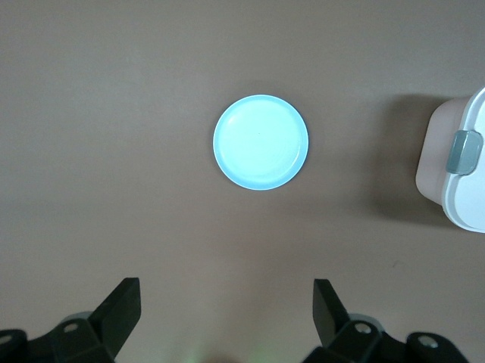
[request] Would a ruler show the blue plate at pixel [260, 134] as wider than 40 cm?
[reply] no
